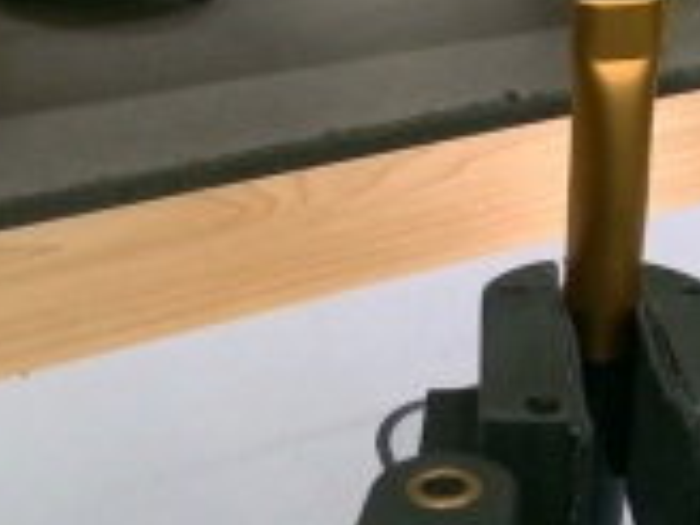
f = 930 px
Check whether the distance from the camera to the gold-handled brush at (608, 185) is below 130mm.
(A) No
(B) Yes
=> B
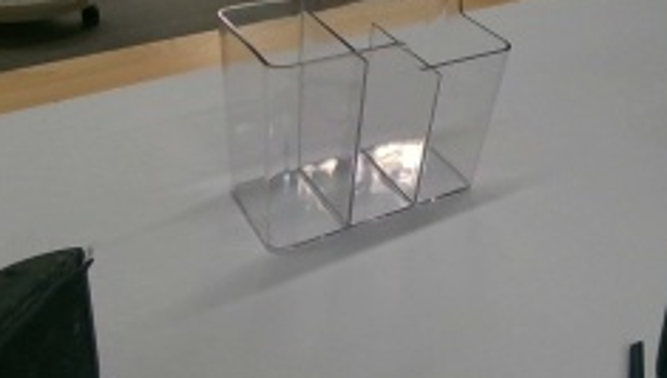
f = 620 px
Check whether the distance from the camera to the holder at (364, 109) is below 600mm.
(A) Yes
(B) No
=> A
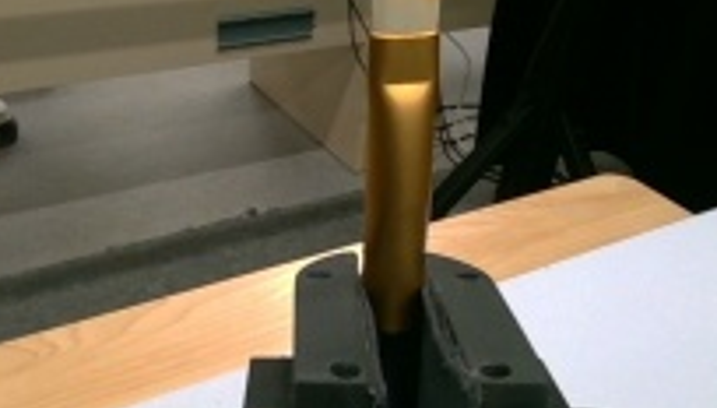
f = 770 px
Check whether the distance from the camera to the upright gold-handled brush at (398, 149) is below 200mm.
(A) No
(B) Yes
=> B
